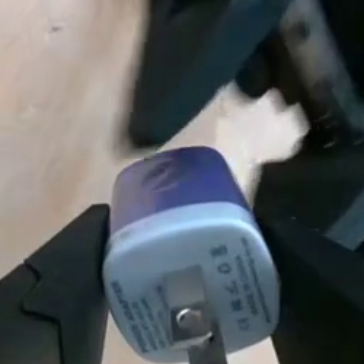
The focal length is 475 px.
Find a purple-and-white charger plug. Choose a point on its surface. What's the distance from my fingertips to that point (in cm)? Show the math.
Where the fingertips would meet: at (182, 223), depth: about 10.9 cm
Purple-and-white charger plug: at (187, 261), depth: about 8.0 cm
Ahead = object depth - fingertip depth = 8.0 - 10.9 = -2.9 cm
Right of the fingertips: about -0.2 cm
Down from the fingertips: about 0.2 cm
Straight-line distance = sqrt(ahead^2 + right^2 + down^2) = sqrt((-2.9)^2 + (-0.2)^2 + 0.2^2) = 2.9 cm
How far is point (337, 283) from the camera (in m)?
0.07
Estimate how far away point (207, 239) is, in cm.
7.9
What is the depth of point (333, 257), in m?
0.08
